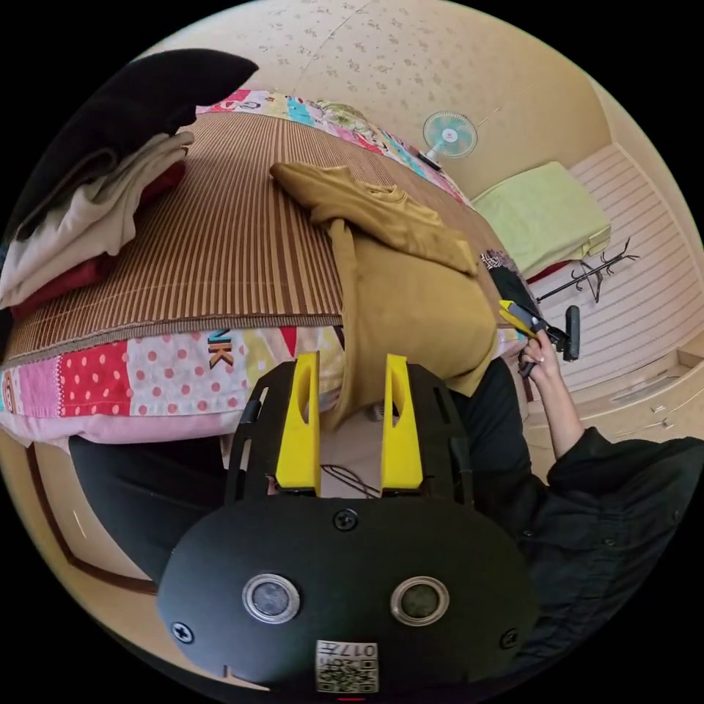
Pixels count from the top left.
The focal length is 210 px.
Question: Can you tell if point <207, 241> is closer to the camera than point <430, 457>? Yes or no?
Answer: No.

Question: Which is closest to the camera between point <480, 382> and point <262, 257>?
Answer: Point <262, 257>.

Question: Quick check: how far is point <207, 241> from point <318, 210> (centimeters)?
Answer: 15.2 cm.

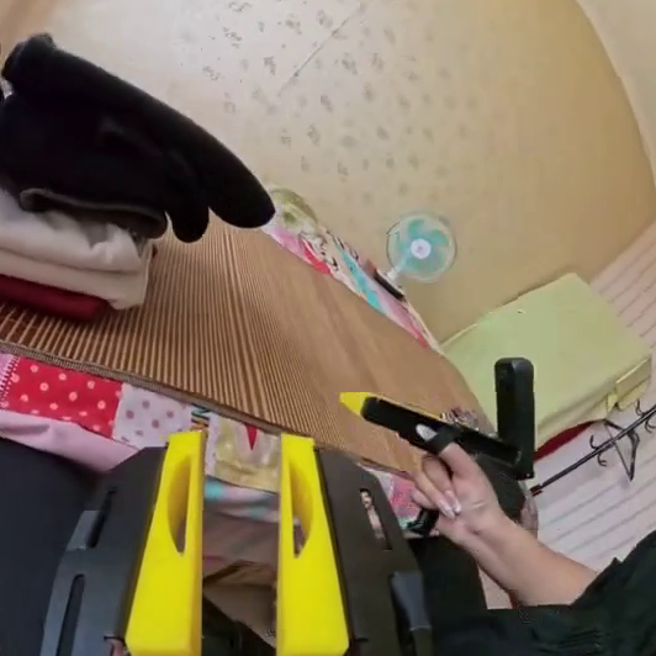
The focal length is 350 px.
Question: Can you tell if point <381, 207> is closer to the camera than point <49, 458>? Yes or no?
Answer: No.

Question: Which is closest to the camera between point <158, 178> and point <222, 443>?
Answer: Point <158, 178>.

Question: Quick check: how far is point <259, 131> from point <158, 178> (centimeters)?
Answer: 158.6 cm.

